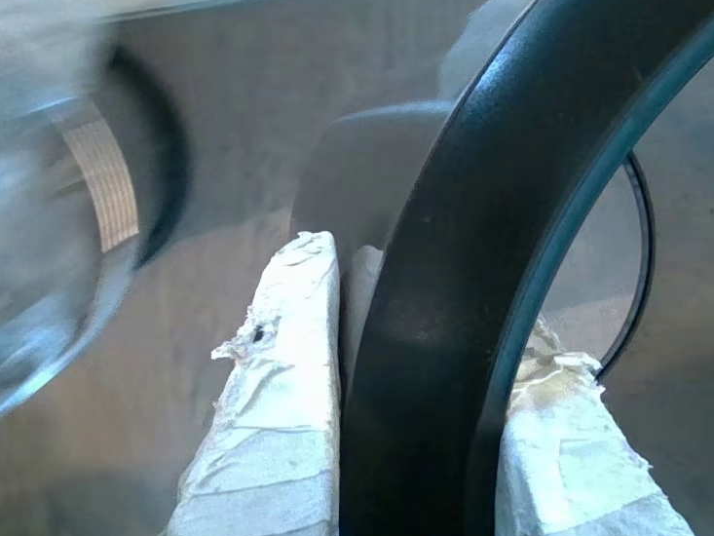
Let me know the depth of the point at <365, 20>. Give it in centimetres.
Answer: 63.2 centimetres
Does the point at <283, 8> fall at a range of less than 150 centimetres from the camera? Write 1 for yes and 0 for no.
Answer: 1
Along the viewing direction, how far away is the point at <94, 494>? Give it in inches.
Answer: 25.5 inches
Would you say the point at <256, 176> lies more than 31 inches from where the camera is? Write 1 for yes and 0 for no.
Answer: 0
